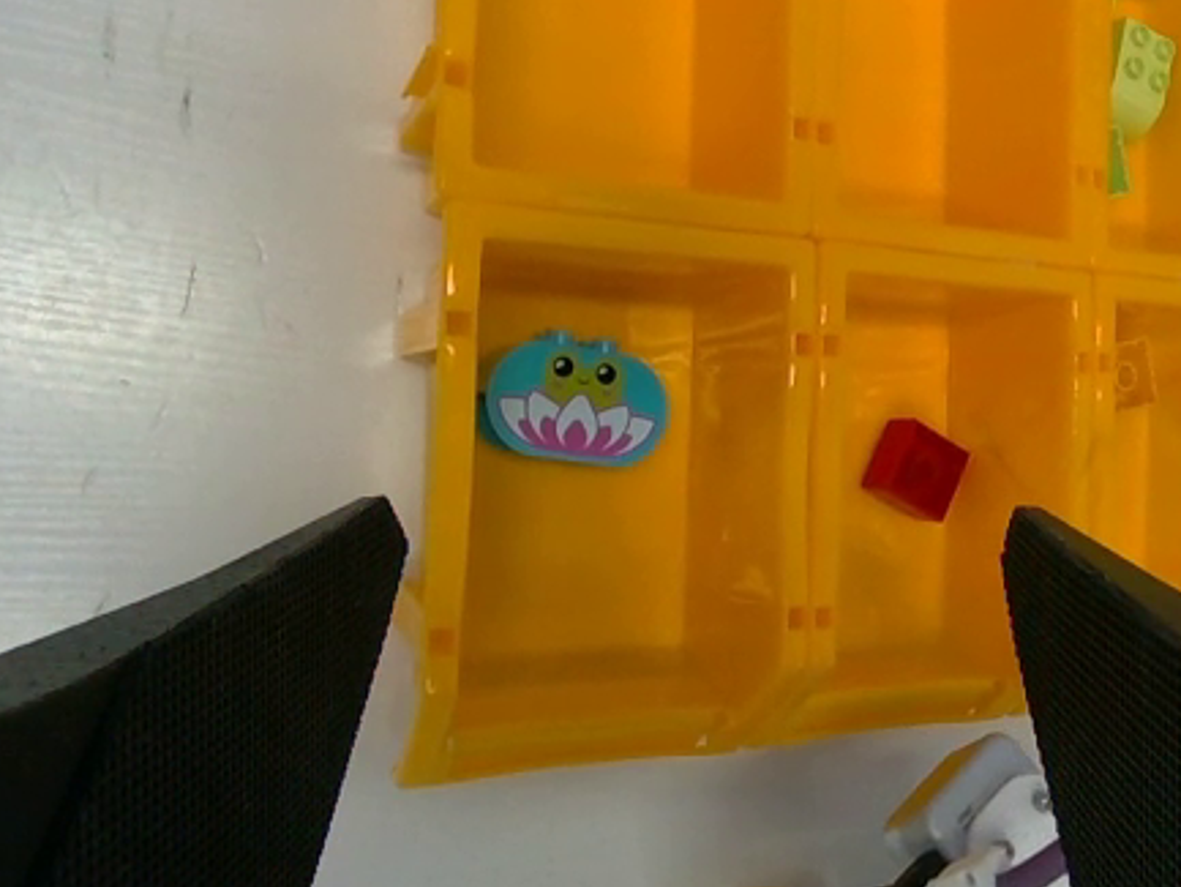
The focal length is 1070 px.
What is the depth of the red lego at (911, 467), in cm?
44.0
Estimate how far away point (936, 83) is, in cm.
45.8
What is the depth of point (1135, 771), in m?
0.101
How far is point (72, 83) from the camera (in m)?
0.323
